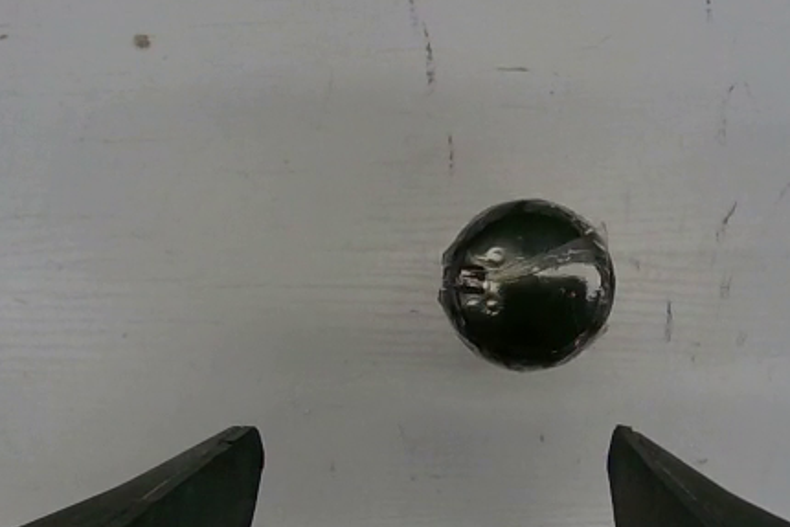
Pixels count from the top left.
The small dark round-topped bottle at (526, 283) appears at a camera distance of 17 cm.
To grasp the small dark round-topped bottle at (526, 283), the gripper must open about 4 cm.
